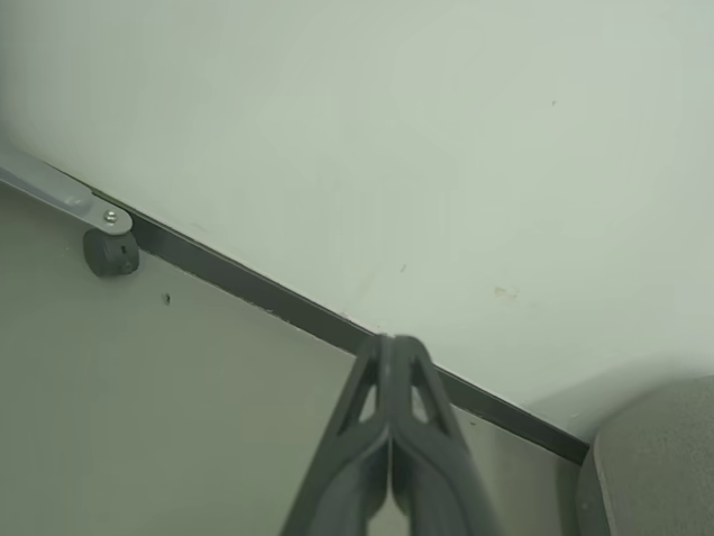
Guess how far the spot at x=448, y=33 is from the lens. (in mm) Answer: 532 millimetres
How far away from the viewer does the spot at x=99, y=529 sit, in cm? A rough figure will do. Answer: 48 centimetres
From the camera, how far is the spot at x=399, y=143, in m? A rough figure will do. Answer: 0.60 metres
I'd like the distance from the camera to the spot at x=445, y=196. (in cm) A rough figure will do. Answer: 63 centimetres
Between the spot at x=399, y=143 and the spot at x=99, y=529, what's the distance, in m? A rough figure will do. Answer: 0.48 metres
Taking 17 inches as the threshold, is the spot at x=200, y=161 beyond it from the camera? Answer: yes
